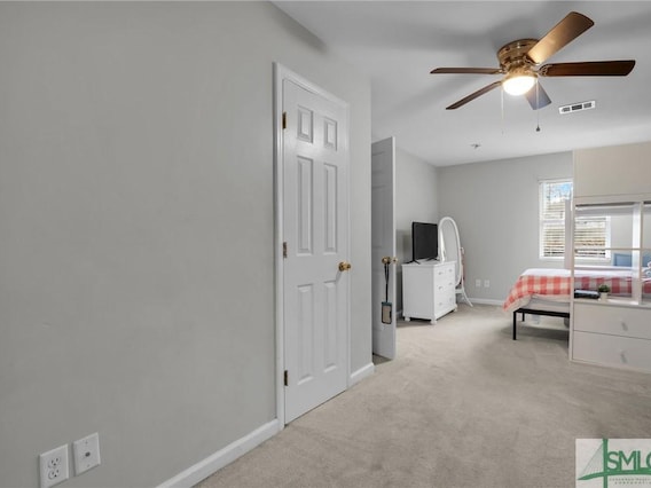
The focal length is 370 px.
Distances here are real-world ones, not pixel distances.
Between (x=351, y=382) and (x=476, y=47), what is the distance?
2.52m

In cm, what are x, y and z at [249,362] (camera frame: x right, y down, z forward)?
(-40, 62, 195)

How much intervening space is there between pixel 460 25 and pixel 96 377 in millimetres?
2647

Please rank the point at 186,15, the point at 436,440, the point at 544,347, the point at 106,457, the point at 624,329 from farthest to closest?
the point at 544,347, the point at 624,329, the point at 436,440, the point at 186,15, the point at 106,457

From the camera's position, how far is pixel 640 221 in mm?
3011

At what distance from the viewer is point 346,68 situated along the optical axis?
9.06ft

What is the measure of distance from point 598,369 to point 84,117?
3.86 meters

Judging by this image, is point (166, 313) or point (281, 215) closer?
point (166, 313)

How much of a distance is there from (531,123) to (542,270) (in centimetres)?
168

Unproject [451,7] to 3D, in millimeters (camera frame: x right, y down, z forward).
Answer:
(717, -1351, 2122)

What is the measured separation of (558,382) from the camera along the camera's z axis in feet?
9.14

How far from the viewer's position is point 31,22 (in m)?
1.18

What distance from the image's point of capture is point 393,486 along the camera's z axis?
163cm

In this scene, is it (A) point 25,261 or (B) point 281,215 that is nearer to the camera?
(A) point 25,261

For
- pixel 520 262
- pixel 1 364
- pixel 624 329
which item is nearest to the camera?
pixel 1 364

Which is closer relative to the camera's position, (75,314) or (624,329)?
(75,314)

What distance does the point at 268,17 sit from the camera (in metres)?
2.08

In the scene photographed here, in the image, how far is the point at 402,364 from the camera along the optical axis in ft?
10.5

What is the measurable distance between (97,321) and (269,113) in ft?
4.40

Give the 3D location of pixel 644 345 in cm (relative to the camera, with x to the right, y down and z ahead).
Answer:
(257, 82, 299)

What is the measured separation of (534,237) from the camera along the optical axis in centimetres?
581

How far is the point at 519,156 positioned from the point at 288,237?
511 centimetres

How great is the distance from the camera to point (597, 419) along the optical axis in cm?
220
